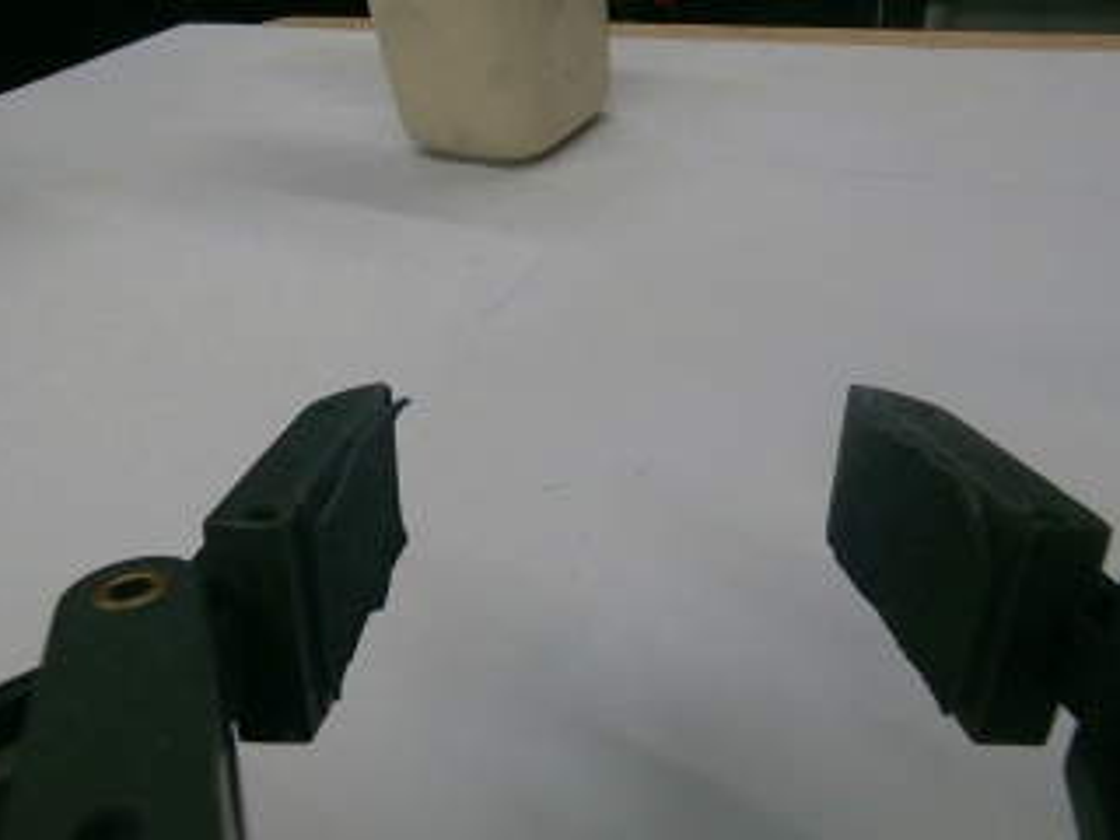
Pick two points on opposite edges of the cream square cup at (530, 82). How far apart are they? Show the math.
Real size ≈ 9.7 cm
Endpoints: (390, 82), (610, 82)
Apparent size = 610 − 390 = 220 px
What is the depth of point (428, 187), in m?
0.32
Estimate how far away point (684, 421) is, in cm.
19.1
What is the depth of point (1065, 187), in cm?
25.2
